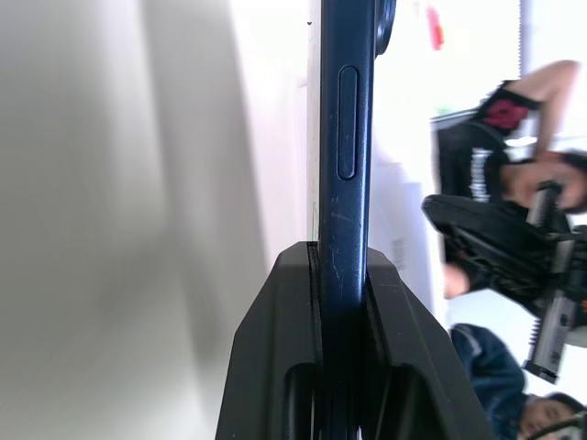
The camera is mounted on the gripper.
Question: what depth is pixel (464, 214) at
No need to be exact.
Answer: 20 cm

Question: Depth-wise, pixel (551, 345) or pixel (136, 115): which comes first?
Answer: Pixel (136, 115)

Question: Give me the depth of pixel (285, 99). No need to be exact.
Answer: 22 cm

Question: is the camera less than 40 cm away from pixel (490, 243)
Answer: Yes

